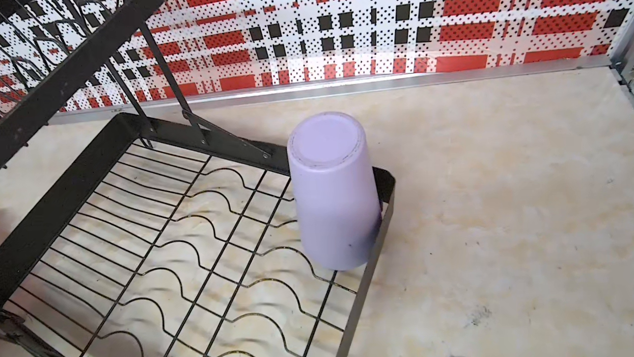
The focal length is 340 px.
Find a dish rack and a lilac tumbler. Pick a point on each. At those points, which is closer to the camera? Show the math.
Dish rack: at (154, 275), depth ≈ 40.5 cm
Lilac tumbler: at (334, 186), depth ≈ 26.6 cm
Comparison: 26.6 < 40.5
Answer: lilac tumbler
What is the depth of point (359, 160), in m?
0.26
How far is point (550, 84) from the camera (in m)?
0.45
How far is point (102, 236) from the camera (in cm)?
45.7
